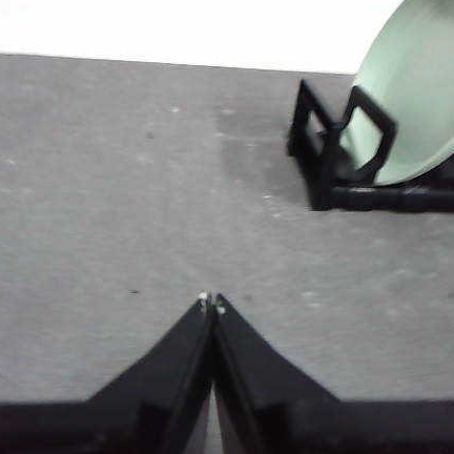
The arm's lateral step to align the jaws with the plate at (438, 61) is 204 mm right.
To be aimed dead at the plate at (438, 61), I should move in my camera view up.
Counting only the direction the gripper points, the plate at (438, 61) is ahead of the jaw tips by 337 mm.
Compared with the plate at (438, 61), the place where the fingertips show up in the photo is lower.
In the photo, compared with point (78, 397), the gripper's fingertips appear higher.
